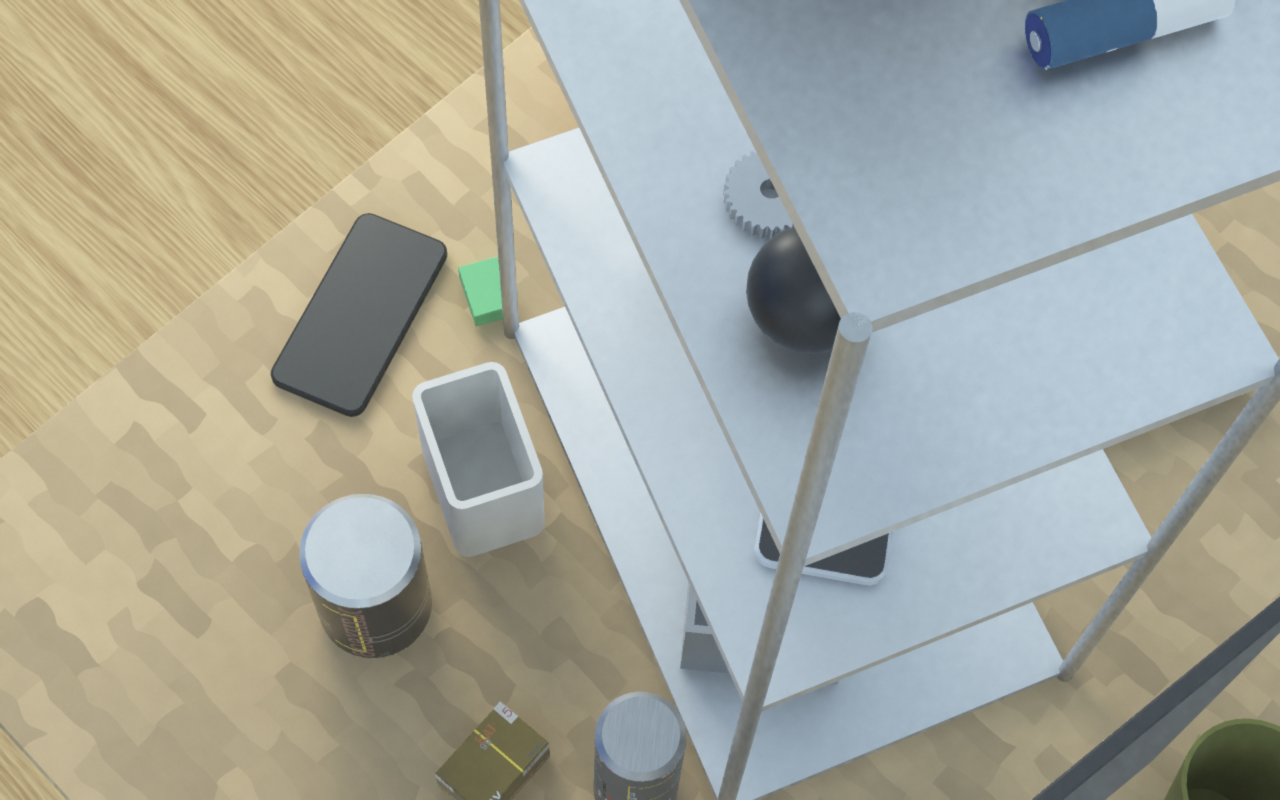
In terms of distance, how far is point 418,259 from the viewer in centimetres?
145.3

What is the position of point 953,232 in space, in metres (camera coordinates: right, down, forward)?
(0.105, -0.056, 0.689)

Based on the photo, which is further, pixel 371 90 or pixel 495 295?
pixel 371 90

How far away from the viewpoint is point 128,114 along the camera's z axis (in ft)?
8.206

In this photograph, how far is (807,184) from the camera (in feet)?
2.281

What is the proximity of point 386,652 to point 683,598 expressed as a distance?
196 mm

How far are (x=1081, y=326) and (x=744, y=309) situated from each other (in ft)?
0.500

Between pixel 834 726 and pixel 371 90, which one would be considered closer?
pixel 834 726

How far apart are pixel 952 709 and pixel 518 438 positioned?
329 millimetres

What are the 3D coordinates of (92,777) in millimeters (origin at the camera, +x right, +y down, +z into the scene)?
(-346, 238, 1304)

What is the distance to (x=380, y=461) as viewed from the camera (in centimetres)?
139.8

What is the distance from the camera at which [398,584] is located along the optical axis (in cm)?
124.7

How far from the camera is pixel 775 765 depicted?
1.309 metres

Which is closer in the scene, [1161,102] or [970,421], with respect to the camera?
[1161,102]

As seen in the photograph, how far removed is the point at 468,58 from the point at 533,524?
1.299 m

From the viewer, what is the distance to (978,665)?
1340 mm

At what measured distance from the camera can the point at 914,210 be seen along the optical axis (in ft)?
2.271
